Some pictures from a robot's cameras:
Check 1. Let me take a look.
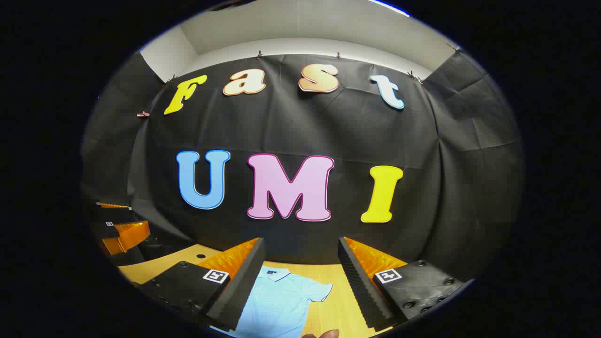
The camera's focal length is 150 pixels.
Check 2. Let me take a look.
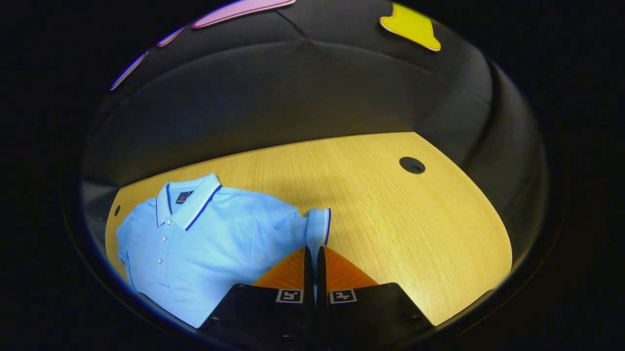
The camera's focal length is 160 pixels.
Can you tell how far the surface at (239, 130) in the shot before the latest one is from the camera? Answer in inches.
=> 25.3
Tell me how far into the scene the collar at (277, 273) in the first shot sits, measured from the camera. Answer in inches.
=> 21.6
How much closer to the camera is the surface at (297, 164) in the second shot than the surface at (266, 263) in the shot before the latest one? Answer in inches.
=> 14.9
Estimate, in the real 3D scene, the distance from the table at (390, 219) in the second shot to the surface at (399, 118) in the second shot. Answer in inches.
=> 11.5
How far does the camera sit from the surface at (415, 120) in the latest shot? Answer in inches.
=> 12.7
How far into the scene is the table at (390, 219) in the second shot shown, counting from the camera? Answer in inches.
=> 6.6
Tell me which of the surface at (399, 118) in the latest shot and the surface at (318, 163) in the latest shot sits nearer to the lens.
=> surface at (318, 163) in the latest shot
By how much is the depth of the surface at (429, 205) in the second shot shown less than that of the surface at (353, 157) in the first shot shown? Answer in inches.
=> 17.7
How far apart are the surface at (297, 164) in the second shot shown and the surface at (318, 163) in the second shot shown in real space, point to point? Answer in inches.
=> 1.4
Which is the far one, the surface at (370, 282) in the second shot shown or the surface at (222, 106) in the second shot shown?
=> surface at (222, 106) in the second shot shown
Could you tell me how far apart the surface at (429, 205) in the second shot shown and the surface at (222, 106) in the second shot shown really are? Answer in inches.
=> 14.7
